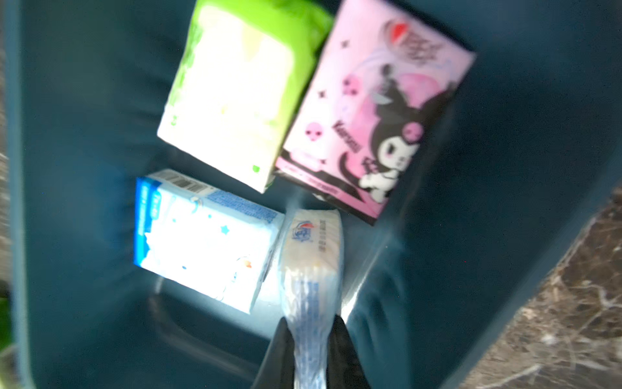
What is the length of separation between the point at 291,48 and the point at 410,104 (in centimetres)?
4.8

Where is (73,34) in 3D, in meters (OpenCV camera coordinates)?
(-0.069, -0.045, 0.064)

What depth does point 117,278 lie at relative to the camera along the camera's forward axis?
12.8 centimetres

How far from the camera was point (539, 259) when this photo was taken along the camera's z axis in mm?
64

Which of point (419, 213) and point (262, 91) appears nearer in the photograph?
point (262, 91)

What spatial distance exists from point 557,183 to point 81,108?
0.505 ft

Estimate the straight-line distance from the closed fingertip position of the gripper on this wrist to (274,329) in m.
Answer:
0.07

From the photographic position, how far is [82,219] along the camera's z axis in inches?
3.69

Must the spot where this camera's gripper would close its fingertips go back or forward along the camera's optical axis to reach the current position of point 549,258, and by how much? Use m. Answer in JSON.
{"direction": "back", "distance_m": 0.033}

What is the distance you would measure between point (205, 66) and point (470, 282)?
12.5cm

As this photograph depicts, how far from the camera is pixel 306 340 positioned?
8.0cm

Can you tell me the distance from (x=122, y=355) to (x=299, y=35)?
192 mm

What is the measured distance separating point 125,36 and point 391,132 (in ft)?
0.33

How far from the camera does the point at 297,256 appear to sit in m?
0.08

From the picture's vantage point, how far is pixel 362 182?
3.55 inches

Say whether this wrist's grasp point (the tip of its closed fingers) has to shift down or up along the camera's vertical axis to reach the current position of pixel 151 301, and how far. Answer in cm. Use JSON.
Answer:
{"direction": "down", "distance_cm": 1.8}

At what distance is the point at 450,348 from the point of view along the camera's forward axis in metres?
0.08

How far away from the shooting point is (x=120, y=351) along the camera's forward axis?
0.14 meters

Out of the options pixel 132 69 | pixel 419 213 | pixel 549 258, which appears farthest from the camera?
pixel 419 213

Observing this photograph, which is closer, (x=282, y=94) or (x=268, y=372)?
(x=268, y=372)

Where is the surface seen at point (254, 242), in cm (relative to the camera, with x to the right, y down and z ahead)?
(-2.6, 2.0, 10.8)

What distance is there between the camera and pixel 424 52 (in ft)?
0.25

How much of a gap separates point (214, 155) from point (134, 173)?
0.158ft

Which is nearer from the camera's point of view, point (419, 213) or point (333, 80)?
point (333, 80)

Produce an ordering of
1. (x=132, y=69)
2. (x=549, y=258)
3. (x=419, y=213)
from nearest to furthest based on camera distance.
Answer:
(x=549, y=258), (x=132, y=69), (x=419, y=213)

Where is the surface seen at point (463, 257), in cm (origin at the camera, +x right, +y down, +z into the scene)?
(6.1, 2.1, 8.5)

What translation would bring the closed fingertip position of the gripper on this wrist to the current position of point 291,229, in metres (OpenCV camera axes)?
(-0.008, -0.038, 0.003)
